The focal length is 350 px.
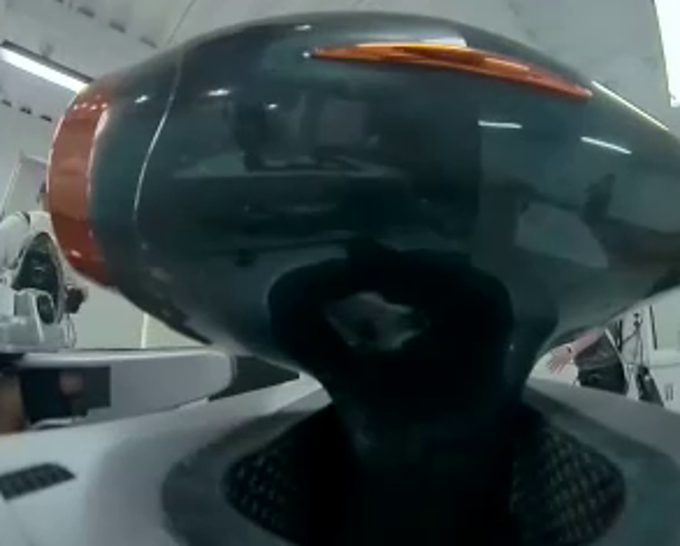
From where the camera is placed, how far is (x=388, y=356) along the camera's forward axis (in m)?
0.071

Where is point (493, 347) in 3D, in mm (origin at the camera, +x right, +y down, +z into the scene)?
(29, 16, 65)

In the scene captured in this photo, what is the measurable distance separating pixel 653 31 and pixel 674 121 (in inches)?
56.35

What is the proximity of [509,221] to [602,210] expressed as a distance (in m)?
0.019

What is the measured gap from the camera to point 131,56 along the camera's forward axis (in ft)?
6.648

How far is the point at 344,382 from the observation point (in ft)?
0.245

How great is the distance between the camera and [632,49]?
59.22 inches

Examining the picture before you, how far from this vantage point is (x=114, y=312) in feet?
11.648

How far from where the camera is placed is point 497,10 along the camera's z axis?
4.554 feet

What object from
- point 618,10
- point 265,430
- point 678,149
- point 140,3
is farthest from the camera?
point 140,3

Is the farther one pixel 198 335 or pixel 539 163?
pixel 198 335

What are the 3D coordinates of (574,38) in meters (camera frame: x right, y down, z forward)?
(1.443, -1.466, 1.559)

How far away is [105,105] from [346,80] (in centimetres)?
6.3

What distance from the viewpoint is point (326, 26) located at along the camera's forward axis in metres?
0.061

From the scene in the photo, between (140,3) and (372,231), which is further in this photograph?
(140,3)

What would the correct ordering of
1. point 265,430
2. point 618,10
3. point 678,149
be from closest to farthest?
point 678,149 → point 265,430 → point 618,10

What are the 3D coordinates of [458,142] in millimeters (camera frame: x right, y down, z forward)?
(20, -23, 56)

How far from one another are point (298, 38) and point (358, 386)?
72 millimetres

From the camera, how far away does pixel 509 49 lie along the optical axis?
53mm

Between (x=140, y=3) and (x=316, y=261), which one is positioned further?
(x=140, y=3)

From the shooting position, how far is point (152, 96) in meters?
0.071

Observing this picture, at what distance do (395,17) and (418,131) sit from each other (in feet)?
0.089

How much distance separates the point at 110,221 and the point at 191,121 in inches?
1.17
